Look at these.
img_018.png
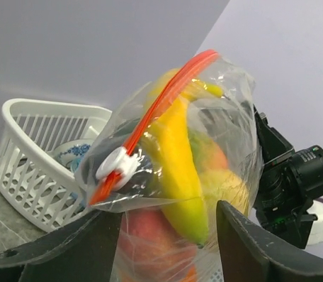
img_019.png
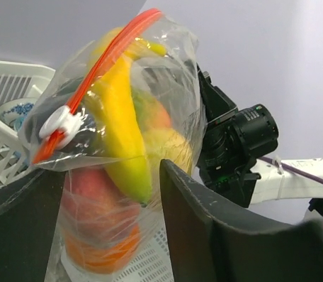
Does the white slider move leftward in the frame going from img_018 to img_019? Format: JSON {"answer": "yes"}
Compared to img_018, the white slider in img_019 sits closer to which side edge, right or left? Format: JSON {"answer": "left"}
